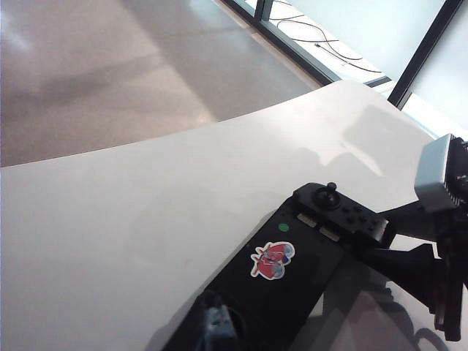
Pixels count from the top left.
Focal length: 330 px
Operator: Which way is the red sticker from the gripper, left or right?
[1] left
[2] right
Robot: [2] right
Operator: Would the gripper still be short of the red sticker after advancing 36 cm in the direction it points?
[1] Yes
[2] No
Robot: [2] No
